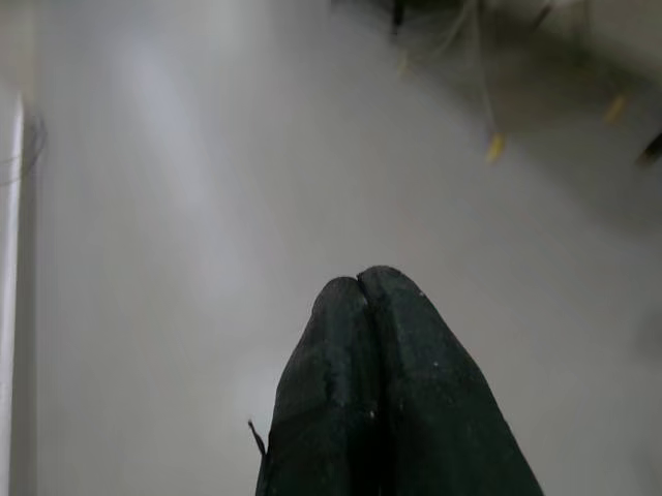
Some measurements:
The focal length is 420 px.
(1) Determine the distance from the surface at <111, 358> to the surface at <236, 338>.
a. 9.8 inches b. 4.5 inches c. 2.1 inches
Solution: a.
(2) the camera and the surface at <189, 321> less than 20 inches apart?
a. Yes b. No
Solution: b.
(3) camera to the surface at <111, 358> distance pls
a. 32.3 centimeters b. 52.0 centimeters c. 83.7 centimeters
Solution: c.
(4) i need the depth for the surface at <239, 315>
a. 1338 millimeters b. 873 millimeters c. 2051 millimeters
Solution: b.
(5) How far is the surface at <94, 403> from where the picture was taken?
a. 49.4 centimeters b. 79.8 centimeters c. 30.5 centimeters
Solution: b.
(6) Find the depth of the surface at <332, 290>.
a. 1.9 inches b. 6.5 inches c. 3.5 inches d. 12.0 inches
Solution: c.
